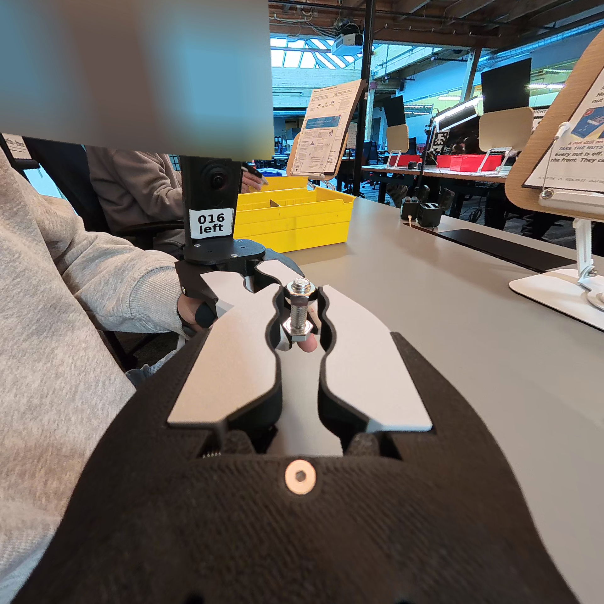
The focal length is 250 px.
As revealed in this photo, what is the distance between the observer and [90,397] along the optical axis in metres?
0.213

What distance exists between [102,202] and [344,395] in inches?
47.16

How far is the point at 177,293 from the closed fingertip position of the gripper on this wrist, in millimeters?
206

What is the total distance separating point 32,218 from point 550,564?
0.382 m

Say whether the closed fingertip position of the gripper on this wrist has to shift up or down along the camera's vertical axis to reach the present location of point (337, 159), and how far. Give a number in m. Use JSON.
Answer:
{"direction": "up", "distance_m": 0.620}

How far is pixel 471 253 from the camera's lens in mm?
533

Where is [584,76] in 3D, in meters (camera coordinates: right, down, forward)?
(0.349, -0.279, 0.313)

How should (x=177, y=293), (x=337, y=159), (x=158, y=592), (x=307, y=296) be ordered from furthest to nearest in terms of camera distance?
(x=337, y=159) > (x=177, y=293) > (x=307, y=296) > (x=158, y=592)

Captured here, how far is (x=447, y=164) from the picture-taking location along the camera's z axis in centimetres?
231.6

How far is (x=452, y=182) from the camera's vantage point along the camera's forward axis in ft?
6.482

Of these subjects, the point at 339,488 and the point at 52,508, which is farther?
the point at 52,508

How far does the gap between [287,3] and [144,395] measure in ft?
21.897

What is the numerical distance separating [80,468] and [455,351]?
346 mm

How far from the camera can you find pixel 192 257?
0.208 m

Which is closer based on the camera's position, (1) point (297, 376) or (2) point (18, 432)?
(2) point (18, 432)

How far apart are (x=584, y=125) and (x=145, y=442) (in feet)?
1.663

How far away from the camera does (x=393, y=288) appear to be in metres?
0.415

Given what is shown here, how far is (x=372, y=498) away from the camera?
4.8 centimetres

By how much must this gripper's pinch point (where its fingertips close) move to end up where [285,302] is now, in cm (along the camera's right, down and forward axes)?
(-1.0, 0.8, 1.3)

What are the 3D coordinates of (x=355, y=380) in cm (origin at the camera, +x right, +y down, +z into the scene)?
(1.6, 2.4, 7.6)

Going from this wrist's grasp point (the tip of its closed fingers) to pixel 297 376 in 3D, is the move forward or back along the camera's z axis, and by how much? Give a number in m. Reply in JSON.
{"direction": "forward", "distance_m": 0.118}

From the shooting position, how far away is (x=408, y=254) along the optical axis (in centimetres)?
54.1

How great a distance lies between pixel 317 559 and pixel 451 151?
3.252 meters

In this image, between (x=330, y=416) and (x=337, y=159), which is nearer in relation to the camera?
(x=330, y=416)

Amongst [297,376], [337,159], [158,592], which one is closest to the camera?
[158,592]

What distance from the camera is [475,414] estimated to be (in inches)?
2.67

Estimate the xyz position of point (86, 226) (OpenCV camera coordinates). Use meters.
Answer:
(-0.788, -0.276, 0.927)
